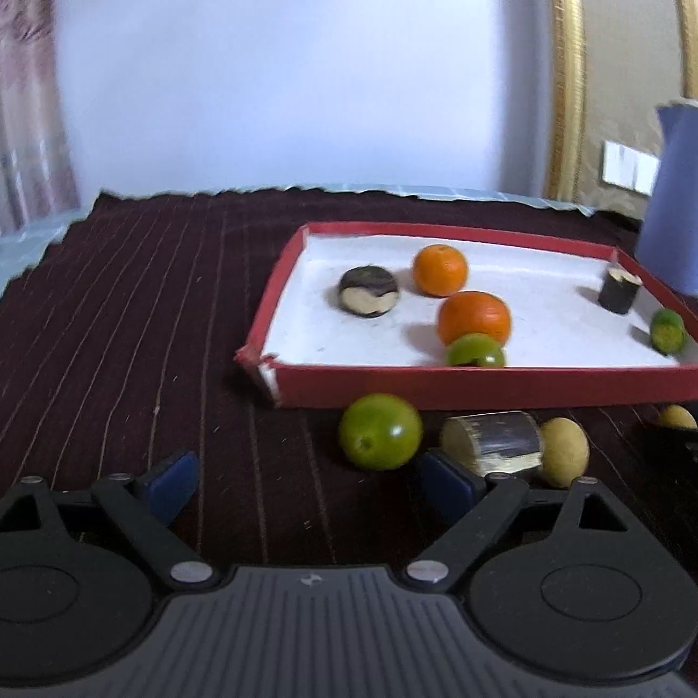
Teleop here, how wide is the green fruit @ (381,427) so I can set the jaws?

0.034 m.

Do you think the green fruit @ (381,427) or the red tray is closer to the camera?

The green fruit.

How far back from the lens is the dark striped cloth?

0.233 m.

